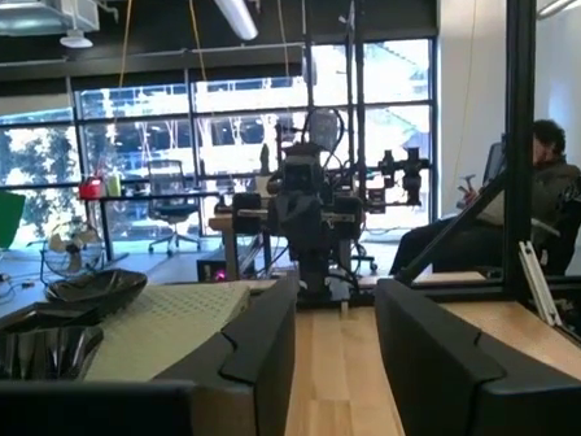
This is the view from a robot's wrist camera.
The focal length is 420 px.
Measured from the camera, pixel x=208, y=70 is 4.40 m away.
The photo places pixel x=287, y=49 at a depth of 4.29 m.
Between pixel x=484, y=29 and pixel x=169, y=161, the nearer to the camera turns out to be pixel x=484, y=29.
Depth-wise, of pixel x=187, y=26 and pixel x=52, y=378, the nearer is pixel x=52, y=378.
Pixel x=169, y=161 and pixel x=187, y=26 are 1.38 m apart.
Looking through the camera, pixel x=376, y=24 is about 4.24 m away.
